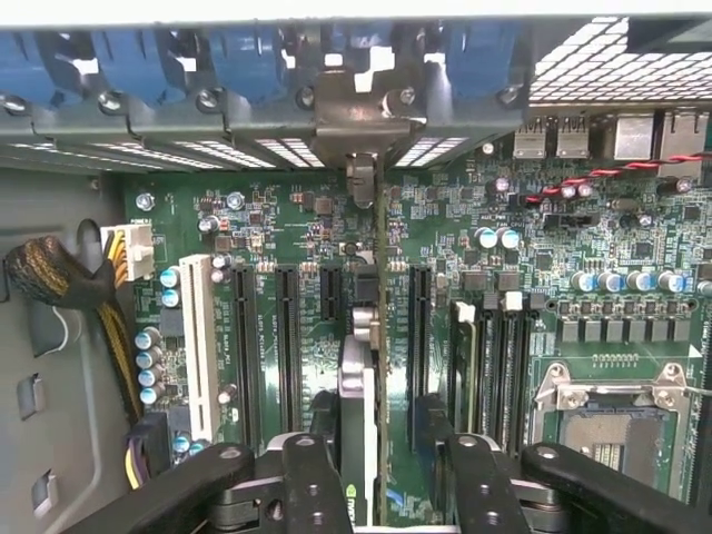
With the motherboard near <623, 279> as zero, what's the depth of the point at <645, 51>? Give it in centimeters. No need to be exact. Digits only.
-13
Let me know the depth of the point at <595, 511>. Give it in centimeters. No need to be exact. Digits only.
8
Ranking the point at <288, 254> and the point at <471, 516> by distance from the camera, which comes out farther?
point at <288, 254>
